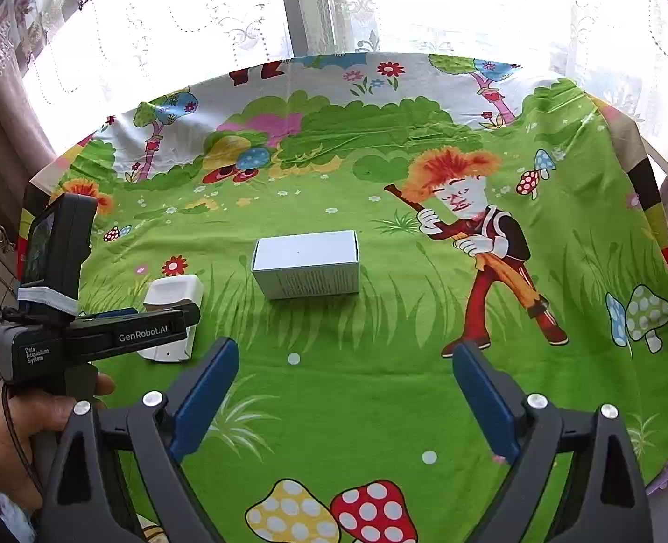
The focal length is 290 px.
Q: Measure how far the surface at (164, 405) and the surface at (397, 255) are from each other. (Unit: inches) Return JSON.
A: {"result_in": 9.1}
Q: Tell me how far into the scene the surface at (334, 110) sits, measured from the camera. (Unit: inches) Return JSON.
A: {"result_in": 15.3}
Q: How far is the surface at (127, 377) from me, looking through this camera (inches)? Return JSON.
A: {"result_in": 8.5}
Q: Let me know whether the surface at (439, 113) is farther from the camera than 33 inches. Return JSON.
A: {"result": false}
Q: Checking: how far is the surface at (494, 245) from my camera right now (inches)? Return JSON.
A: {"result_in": 9.9}
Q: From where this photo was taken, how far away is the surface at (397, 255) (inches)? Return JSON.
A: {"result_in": 10.4}
